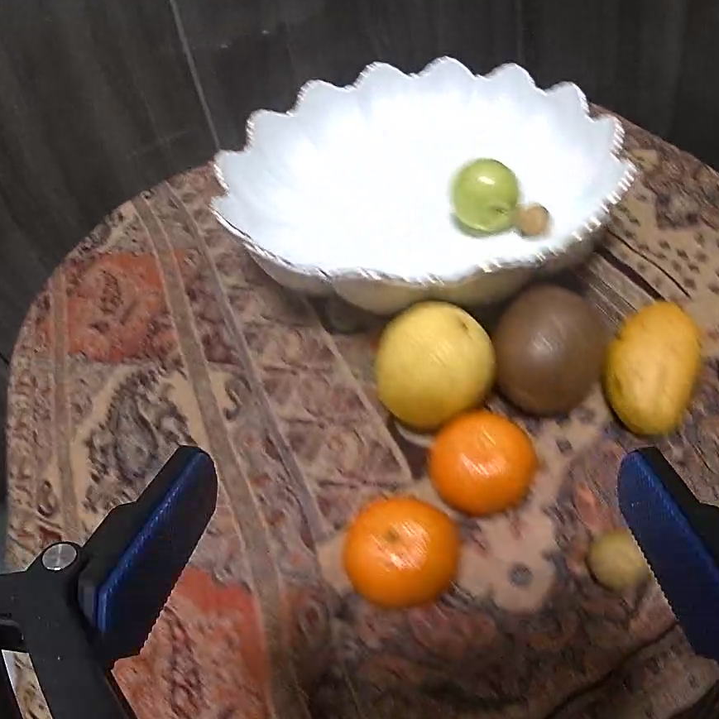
Input: How wide is the yellow fruit at [433, 357] where the fingers would close on it?
A) 113 millimetres B) 57 millimetres
Output: B
Input: Estimate the brown kiwi-like fruit at [548, 337]'s real width, not how big it looks in the image.
A) 29 millimetres B) 108 millimetres C) 56 millimetres
Output: C
